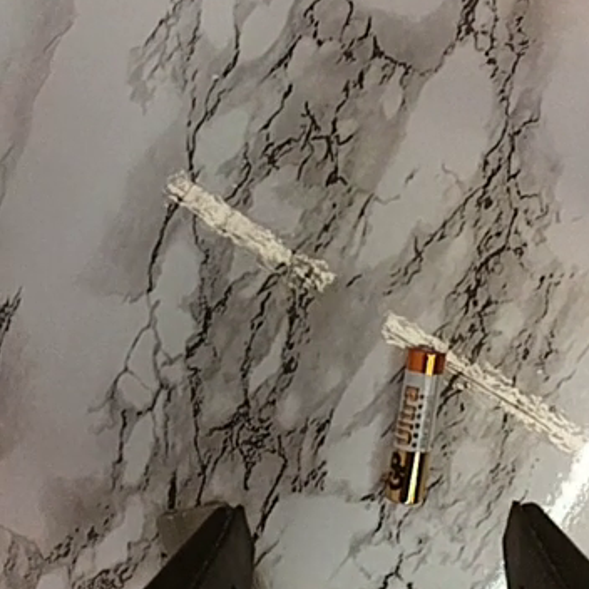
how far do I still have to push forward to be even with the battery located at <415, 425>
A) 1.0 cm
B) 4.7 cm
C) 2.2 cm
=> B
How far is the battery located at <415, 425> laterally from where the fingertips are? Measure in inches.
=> Right 0.4 in.
